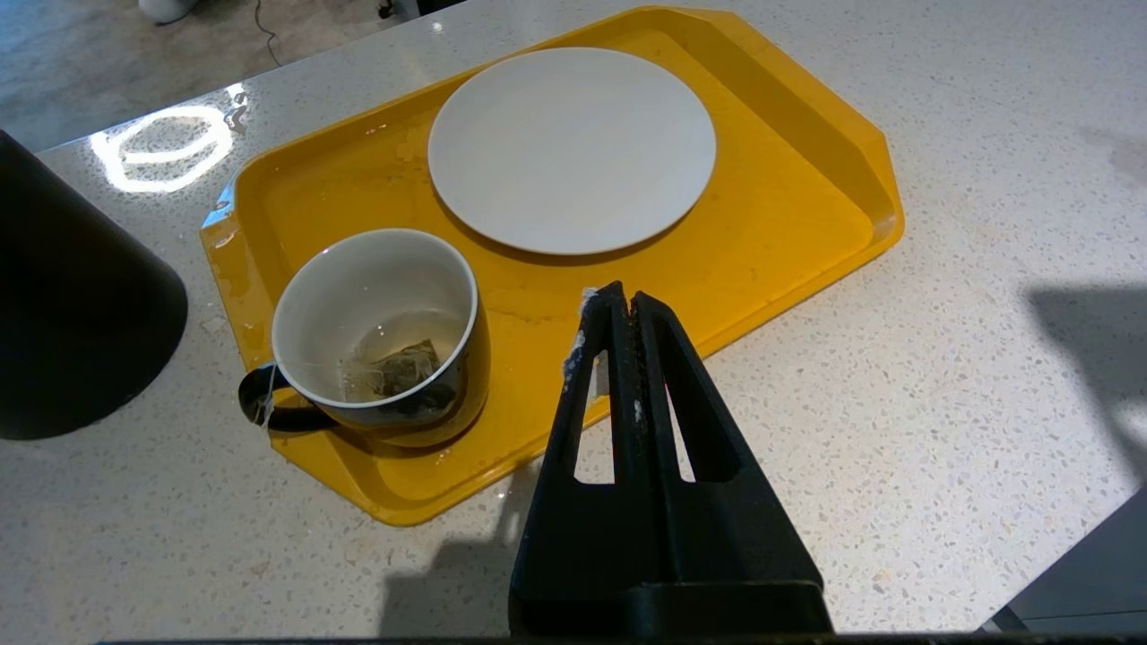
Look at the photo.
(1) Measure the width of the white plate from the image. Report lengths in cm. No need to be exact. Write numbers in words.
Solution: Twenty centimetres.
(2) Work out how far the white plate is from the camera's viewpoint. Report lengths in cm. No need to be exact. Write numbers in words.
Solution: Forty-two centimetres.
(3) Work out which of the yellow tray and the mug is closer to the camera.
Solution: The mug.
